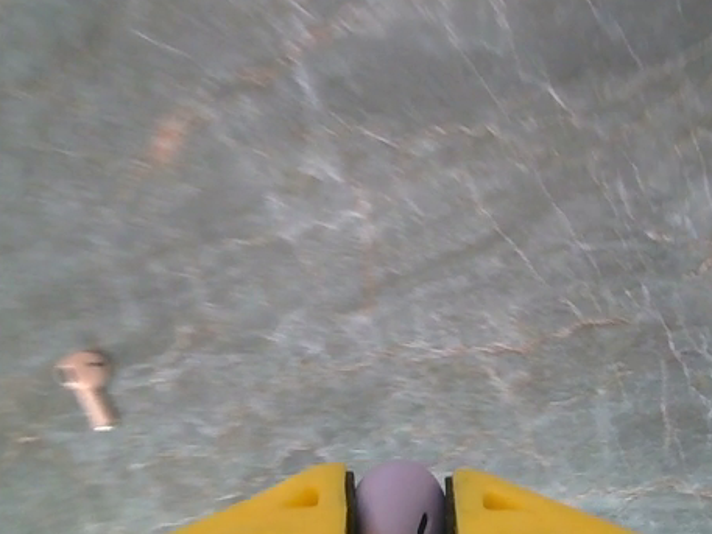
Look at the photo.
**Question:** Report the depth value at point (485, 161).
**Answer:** I'd estimate 7.4 in.

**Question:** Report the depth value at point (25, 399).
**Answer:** I'd estimate 10.9 in.

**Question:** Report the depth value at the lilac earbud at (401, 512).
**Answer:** I'd estimate 3.3 in.

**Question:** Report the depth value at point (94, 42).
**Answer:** I'd estimate 9.8 in.

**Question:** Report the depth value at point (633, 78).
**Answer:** I'd estimate 6.6 in.

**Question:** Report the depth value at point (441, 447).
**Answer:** I'd estimate 7.8 in.

